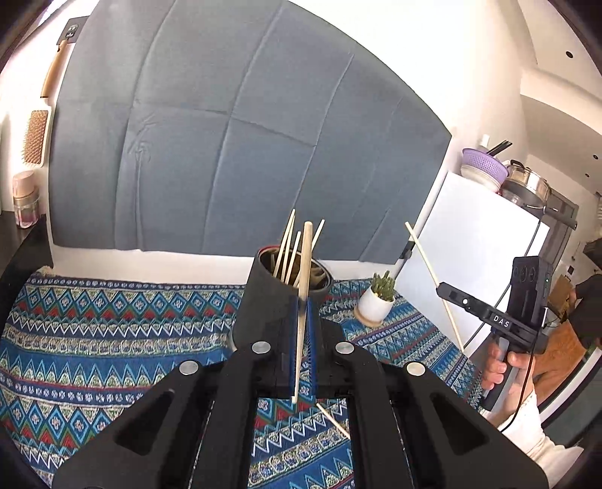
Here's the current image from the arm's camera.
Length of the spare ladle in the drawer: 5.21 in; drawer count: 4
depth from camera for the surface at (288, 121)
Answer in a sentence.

The camera is 43.9cm from the surface at (288, 121).

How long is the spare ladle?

The spare ladle is 5.21 in long.

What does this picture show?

A gripper holds a light wooden stick near a dark pot of similar sticks on a patterned blue cloth, while a hand at the right holds another gripper device with a stick.

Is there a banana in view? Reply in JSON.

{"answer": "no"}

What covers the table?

A patterned blue cloth

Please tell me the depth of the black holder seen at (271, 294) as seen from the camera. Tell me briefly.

Looks like 25.9cm.

